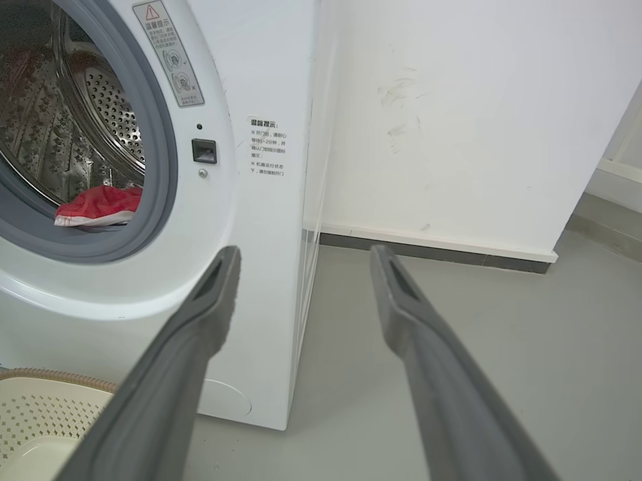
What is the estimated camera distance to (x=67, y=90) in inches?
25.30

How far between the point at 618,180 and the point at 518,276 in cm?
62.9

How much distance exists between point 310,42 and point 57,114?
685mm

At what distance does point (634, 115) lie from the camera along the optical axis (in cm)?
109.0

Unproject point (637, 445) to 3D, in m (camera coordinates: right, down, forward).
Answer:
(0.571, 0.370, 0.587)

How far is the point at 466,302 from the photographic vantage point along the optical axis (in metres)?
0.878

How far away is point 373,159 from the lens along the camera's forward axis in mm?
887

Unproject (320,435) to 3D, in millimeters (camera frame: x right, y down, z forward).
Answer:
(-1, 336, 563)

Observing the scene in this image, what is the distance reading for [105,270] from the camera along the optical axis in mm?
406

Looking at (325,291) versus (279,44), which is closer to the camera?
(279,44)

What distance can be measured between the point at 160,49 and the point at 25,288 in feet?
1.335

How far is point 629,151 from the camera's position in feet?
3.730

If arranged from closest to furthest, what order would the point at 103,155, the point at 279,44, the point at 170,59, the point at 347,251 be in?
the point at 279,44 → the point at 170,59 → the point at 103,155 → the point at 347,251

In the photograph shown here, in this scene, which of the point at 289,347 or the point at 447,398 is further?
the point at 289,347

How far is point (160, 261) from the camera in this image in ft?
1.266

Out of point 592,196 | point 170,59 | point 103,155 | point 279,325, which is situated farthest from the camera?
point 592,196

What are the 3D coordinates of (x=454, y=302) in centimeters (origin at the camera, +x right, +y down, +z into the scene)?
(34.5, 16.0, 87.4)

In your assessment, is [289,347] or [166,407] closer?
[166,407]

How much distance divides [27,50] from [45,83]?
0.069 m

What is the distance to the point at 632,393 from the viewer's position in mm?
681

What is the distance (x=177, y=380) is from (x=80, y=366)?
0.599 meters

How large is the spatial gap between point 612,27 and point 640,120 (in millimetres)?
616

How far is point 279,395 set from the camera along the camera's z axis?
1.578ft
